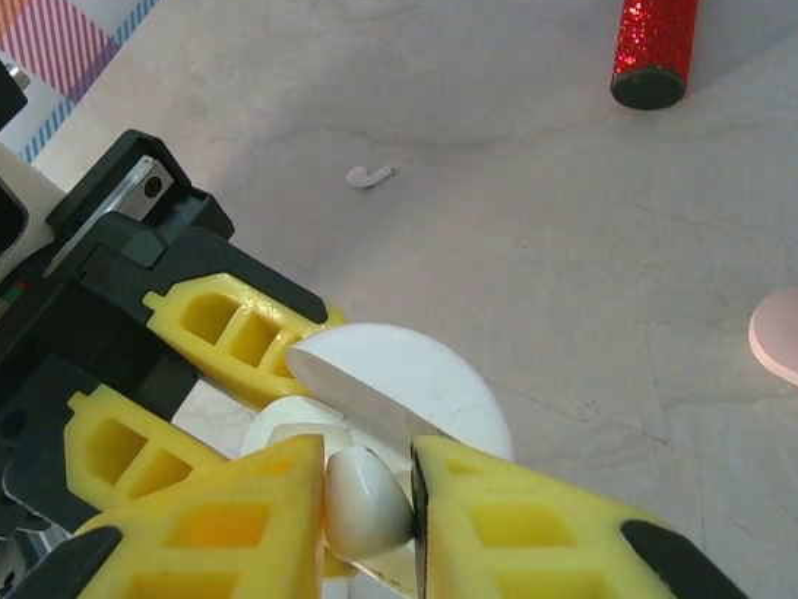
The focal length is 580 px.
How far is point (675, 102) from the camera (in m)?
0.329
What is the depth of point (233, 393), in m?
0.127
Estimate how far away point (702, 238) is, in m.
0.295
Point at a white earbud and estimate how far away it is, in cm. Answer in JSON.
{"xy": [369, 512], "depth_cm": 8.0}
